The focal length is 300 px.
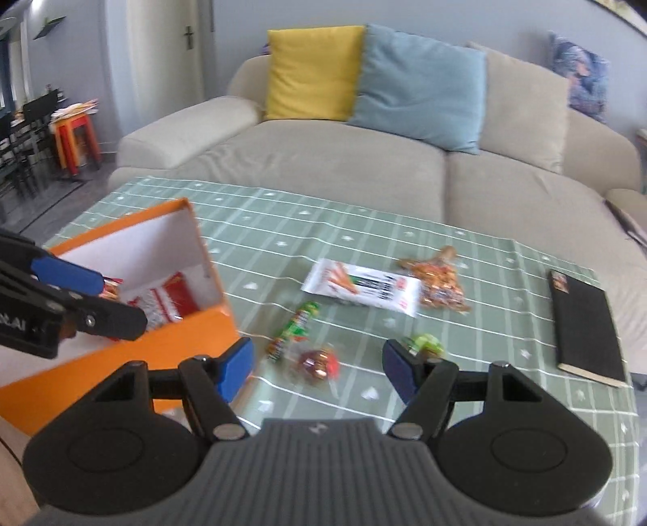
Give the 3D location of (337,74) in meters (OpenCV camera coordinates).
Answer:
(0.061, -0.709, 0.916)

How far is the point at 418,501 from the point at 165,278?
446mm

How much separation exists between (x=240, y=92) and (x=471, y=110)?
969 mm

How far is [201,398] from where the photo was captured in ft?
0.222

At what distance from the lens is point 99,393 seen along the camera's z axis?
0.200 feet

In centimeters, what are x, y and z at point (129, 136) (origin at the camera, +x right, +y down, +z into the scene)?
(-63.8, -45.5, 78.8)

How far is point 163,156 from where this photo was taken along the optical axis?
770mm

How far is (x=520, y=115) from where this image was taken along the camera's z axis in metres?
0.752

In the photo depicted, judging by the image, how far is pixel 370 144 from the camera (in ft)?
2.627

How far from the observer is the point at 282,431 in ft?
0.173

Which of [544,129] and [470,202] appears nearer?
[470,202]

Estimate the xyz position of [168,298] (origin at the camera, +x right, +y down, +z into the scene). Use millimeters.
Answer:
(-189, 32, 343)

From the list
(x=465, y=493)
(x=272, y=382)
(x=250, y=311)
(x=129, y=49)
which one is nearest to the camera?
(x=465, y=493)

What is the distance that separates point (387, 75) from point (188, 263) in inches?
33.53

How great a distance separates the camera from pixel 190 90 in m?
2.333

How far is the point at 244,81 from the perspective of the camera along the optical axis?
1.146 metres

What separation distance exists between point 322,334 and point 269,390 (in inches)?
3.63

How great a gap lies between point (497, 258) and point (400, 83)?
68.6cm

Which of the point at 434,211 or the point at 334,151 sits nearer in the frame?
the point at 434,211

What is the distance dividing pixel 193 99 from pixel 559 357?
10.436 feet

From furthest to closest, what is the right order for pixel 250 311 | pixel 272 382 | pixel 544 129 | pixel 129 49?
1. pixel 129 49
2. pixel 544 129
3. pixel 250 311
4. pixel 272 382

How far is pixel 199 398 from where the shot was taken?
68 mm

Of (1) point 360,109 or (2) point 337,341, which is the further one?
(1) point 360,109
